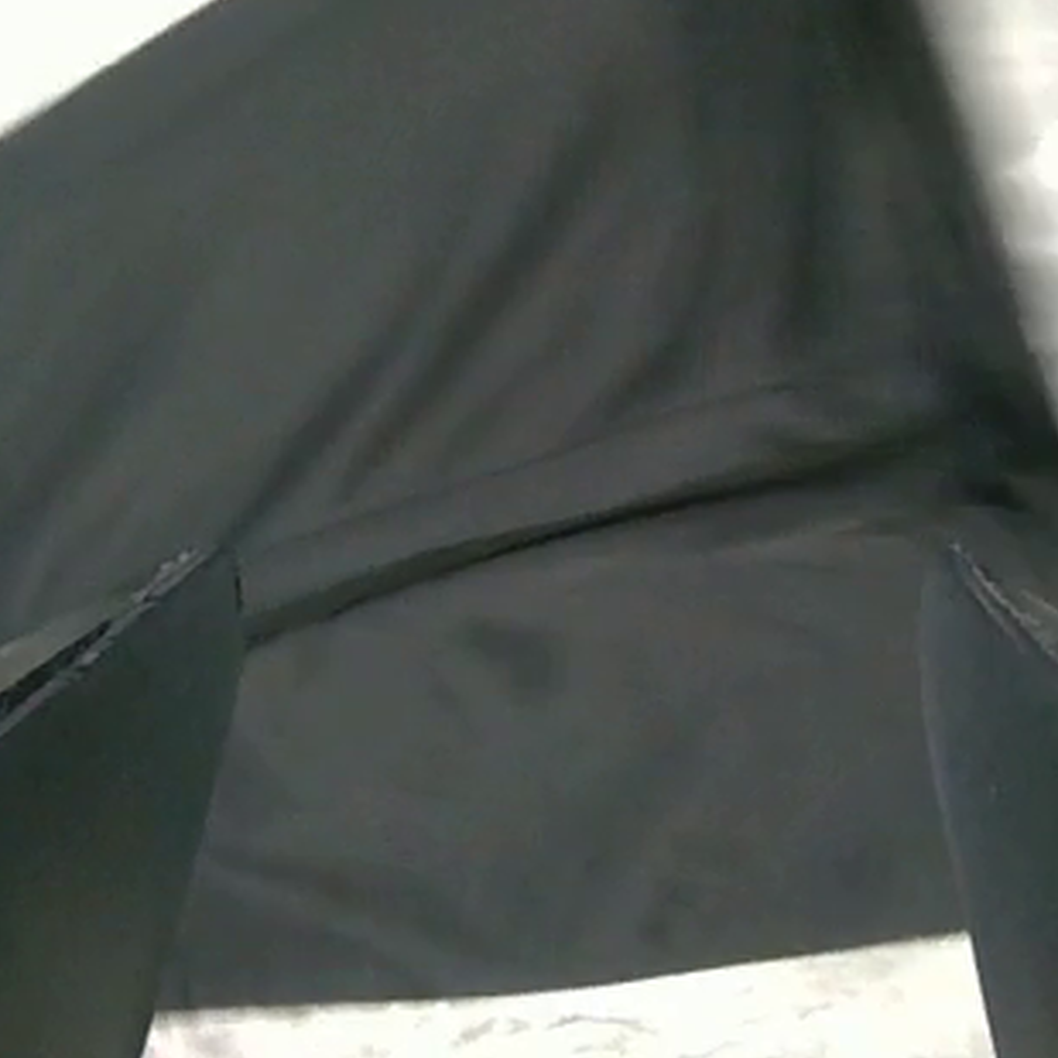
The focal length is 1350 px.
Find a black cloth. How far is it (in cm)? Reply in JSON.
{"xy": [518, 275], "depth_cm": 25.5}
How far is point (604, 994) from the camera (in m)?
0.30
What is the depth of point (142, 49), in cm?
27.4
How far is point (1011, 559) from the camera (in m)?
0.23
